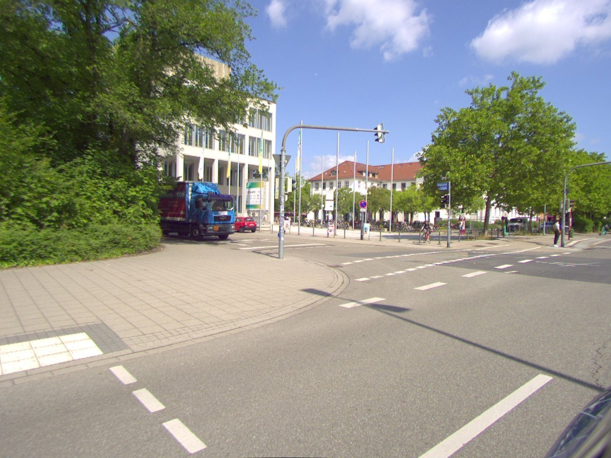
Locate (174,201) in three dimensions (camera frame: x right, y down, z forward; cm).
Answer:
(-912, -184, 2593)

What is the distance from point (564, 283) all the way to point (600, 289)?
90 centimetres

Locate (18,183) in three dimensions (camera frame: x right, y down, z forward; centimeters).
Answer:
(-775, -117, 986)

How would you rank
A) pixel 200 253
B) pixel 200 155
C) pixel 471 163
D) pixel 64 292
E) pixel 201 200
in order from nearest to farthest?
pixel 64 292
pixel 200 253
pixel 201 200
pixel 471 163
pixel 200 155

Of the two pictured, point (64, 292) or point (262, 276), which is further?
point (262, 276)

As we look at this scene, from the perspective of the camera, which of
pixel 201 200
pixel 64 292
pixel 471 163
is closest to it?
pixel 64 292

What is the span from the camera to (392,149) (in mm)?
45984

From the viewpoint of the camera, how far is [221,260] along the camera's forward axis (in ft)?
42.6

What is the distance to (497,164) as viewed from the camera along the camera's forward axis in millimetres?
28363

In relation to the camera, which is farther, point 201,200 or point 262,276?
point 201,200

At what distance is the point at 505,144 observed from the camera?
28981 mm

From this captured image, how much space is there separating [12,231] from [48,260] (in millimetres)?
1120

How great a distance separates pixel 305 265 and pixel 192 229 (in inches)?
555

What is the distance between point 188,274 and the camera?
942 cm

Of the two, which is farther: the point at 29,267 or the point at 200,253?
the point at 200,253

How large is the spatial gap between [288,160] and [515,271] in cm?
876

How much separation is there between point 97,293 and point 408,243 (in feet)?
71.2

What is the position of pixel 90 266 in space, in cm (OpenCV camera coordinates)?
(-563, 95, 968)

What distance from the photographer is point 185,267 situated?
10536 millimetres

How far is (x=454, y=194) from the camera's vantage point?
28053 millimetres

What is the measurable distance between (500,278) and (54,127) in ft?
60.0

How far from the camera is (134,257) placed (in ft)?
40.6

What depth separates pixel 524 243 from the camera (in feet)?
89.9
